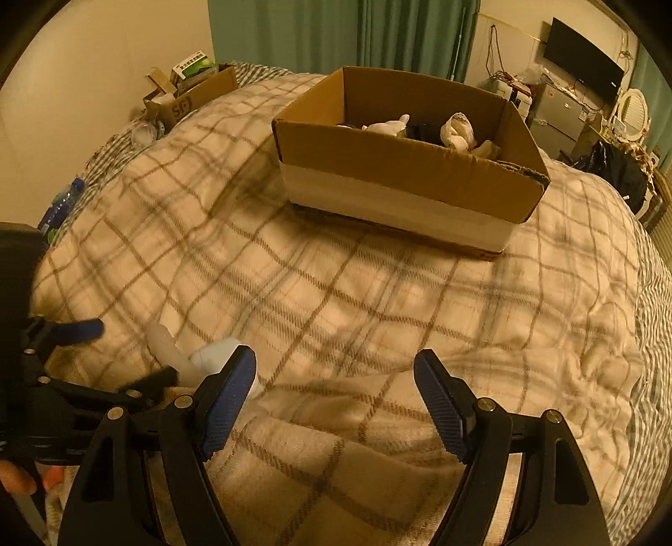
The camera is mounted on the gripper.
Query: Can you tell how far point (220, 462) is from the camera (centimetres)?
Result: 9.2 cm
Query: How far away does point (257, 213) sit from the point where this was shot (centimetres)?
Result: 25.5 cm
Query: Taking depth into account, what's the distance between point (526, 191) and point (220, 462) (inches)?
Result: 9.8 in
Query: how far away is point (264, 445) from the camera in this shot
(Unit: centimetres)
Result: 9.8 cm
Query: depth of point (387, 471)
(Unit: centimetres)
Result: 8.3 cm
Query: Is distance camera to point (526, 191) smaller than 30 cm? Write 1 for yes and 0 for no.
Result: 1
